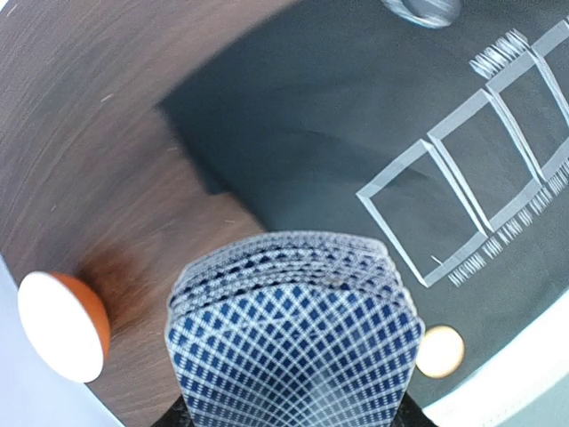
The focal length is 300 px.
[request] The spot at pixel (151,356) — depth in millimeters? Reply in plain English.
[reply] From the lens, the spot at pixel (151,356) is about 270 millimetres away.
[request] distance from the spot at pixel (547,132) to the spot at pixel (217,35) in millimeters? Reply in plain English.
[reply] A string stretched from the spot at pixel (547,132) to the spot at pixel (217,35) would measure 309 millimetres.
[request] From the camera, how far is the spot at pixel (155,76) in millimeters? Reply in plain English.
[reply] The distance between the lens and the spot at pixel (155,76) is 218 millimetres.
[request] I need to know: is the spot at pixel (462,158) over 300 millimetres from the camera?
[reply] No.
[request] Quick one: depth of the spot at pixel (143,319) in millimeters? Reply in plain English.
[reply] From where the picture was taken, the spot at pixel (143,319) is about 262 millimetres away.
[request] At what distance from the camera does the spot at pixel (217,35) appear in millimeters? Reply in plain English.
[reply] Along the camera's viewing axis, the spot at pixel (217,35) is 209 millimetres out.
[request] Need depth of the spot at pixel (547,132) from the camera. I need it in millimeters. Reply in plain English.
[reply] The camera sees the spot at pixel (547,132) at a depth of 201 millimetres.
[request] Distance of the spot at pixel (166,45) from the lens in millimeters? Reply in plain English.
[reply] The estimated depth of the spot at pixel (166,45) from the camera is 212 millimetres.
